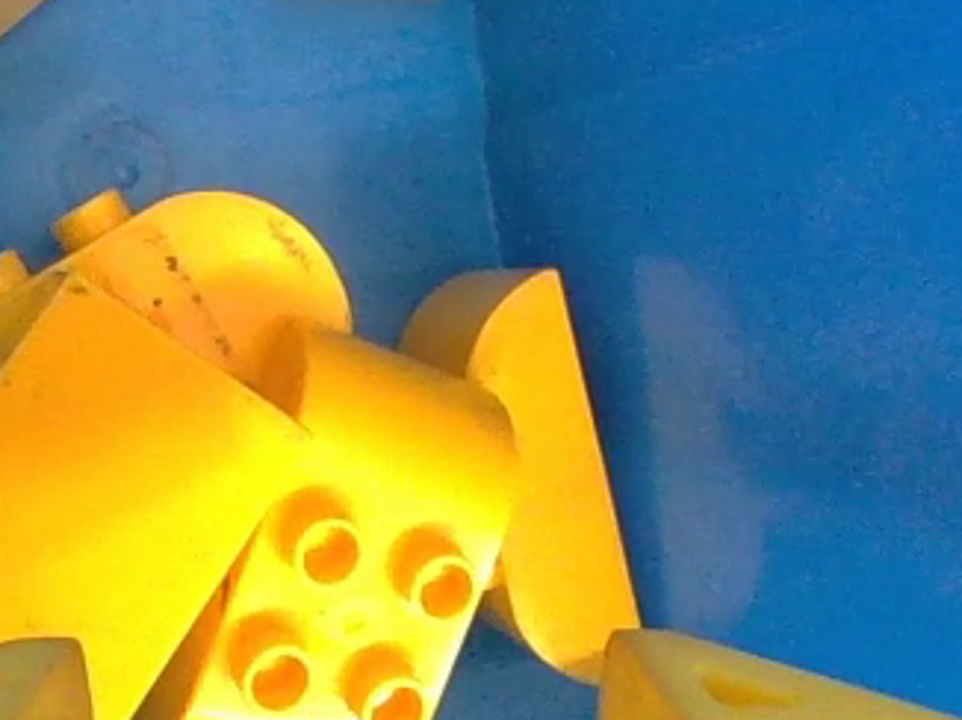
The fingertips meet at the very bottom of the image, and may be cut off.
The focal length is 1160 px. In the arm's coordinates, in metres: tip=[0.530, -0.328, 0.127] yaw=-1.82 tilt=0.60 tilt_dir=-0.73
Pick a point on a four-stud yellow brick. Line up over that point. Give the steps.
Four-stud yellow brick: at (340, 618)
Spot straight below the gripper: (226, 592)
Error right in the picture ≈ 0.015 m
Error up in the picture ≈ -0.005 m
Picture right, in the arm's axes = (cos(yaw), sin(yaw)) = (cos(-1.82), sin(-1.82)) = (-0.247, -0.969)
Picture up, in the arm's axes = (-sin(yaw), cos(yaw)) = (0.969, -0.247)
Move = error right · picture right + error up · picture up = 0.015 · (-0.247, -0.969) + (-0.005) · (0.969, -0.247) = (-0.009, -0.013) m
New position = tip + move = (0.530, -0.328) + (-0.009, -0.013) = (0.521, -0.341) m
Distance to move = √((-0.009)² + (-0.013)²) = 0.016 m
Lined up before moving (within 0.02 m)? 0.016 < 0.02, so yes
